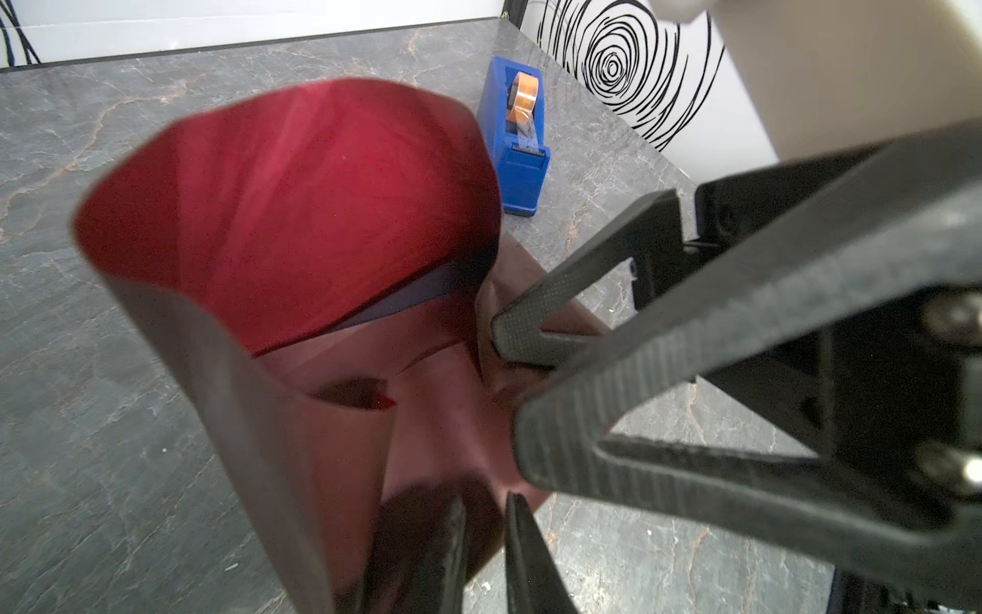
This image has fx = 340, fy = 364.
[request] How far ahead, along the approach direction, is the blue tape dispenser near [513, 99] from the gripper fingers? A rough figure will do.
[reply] 33 cm
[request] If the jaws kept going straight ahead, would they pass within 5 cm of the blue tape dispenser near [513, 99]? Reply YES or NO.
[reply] NO
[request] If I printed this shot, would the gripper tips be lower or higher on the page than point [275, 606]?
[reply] higher
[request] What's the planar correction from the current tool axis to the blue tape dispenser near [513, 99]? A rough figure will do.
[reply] 3 cm to the right and 11 cm up
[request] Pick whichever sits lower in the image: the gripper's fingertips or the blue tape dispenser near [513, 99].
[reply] the gripper's fingertips
